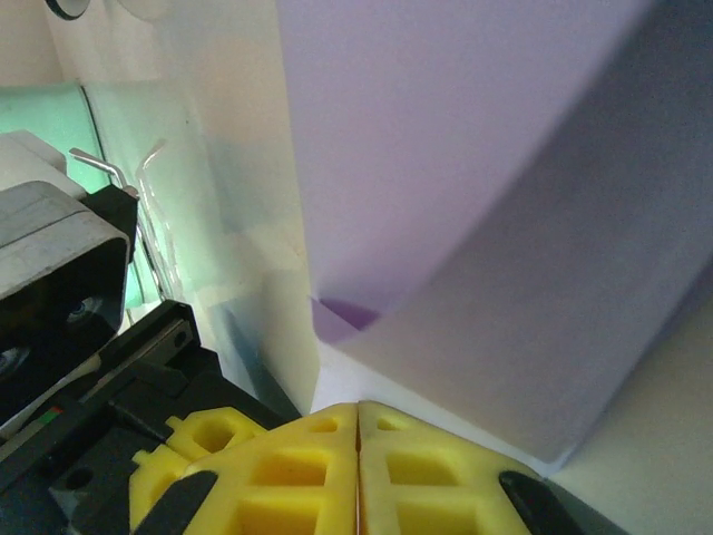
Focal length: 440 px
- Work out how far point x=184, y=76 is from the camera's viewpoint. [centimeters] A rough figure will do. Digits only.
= 15
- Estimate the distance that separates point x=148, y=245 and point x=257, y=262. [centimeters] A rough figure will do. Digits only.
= 19
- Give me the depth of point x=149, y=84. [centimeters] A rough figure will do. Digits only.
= 19
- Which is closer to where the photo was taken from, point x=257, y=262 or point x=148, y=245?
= point x=257, y=262
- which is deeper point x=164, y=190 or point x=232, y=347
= point x=164, y=190
